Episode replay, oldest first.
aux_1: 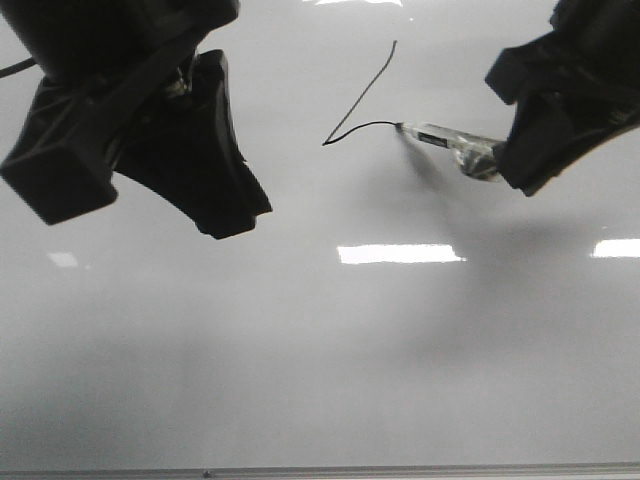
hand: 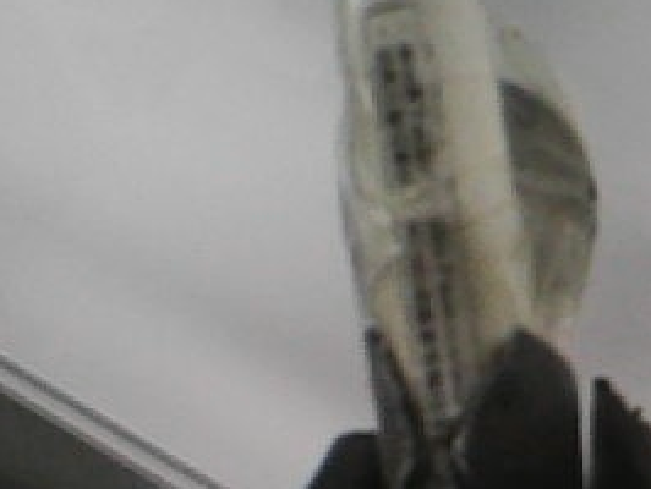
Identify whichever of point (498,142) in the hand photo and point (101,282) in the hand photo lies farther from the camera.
point (101,282) in the hand photo
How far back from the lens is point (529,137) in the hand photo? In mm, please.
173
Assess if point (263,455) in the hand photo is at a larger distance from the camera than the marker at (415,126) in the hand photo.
yep
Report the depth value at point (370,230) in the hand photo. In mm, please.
110
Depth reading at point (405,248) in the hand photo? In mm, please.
106
